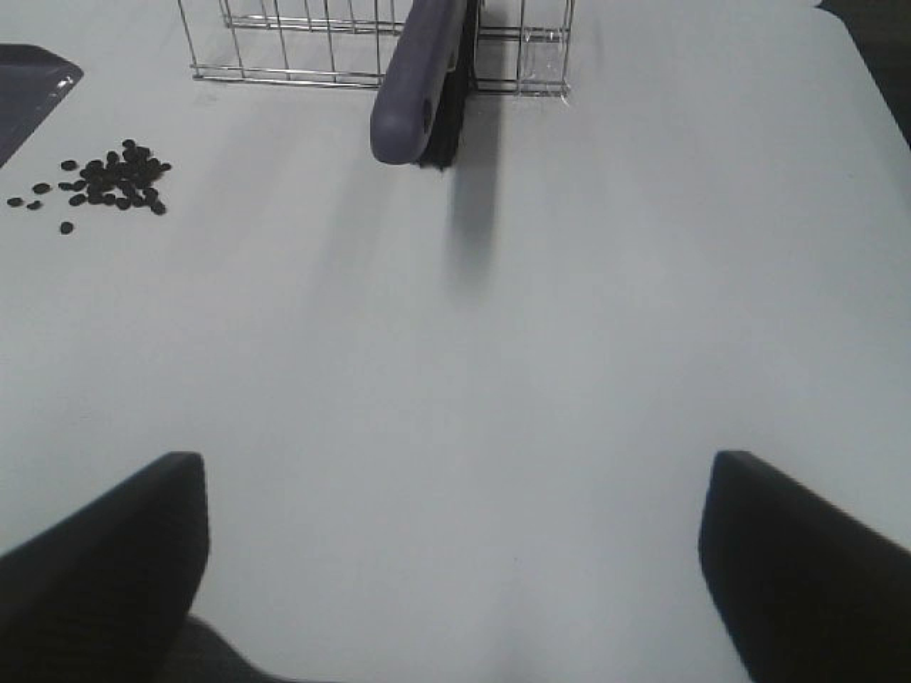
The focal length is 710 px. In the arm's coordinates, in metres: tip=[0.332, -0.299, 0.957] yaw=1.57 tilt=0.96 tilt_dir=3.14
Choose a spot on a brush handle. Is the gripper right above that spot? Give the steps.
Brush handle: at (406, 103)
Spot straight below the gripper: below the image
Offset right in the image ~ -0.018 m
Offset up in the image ~ 0.234 m
Image right, in the arm's axes = (cos(yaw), sin(yaw)) = (cos(1.57), sin(1.57)) = (0.001, 1.000)
Image up, in the arm's axes = (-sin(yaw), cos(yaw)) = (-1.000, 0.001)
Move = offset right * image right + offset up * image up = -0.018 * (0.001, 1.000) + 0.234 * (-1.000, 0.001) = (-0.234, -0.018) m
New position = tip + move = (0.332, -0.299) + (-0.234, -0.018) = (0.098, -0.317) m
Distance to move = sqrt((-0.234)**2 + (-0.018)**2) = 0.235 m
Lined up (within 0.02 m)? 0.235 >= 0.02, so no
